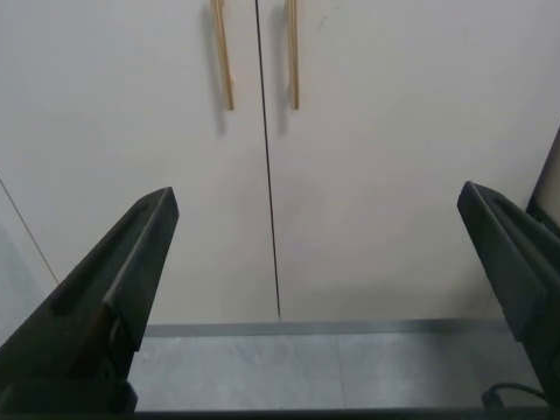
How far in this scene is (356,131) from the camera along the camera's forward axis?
522 mm

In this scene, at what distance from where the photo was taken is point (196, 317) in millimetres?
766

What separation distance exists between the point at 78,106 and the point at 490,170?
58.6cm

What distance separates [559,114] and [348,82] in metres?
0.297

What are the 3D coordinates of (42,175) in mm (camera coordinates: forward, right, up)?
(566, -348, 51)

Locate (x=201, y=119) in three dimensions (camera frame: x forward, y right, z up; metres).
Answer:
(0.515, -0.105, 0.121)

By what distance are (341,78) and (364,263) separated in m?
0.334

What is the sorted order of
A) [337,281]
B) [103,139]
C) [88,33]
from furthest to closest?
[337,281], [103,139], [88,33]

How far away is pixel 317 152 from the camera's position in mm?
542

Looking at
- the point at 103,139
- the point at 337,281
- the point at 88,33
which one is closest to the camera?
the point at 88,33

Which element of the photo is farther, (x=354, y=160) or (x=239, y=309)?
(x=239, y=309)

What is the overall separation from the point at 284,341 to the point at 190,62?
25.12 inches

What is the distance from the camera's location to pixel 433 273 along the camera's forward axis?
68.7 cm

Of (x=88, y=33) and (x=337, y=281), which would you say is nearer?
(x=88, y=33)

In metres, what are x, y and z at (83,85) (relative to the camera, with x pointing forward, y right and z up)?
(0.488, -0.248, 0.157)

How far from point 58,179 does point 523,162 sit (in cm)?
68.8

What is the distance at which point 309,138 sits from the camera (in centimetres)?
53.0

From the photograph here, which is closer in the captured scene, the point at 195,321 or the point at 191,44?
the point at 191,44

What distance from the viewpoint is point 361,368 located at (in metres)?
0.809

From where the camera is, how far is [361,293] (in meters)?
0.725

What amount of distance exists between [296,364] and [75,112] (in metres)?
0.642

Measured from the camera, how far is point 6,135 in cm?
52.9

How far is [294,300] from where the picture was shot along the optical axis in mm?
739
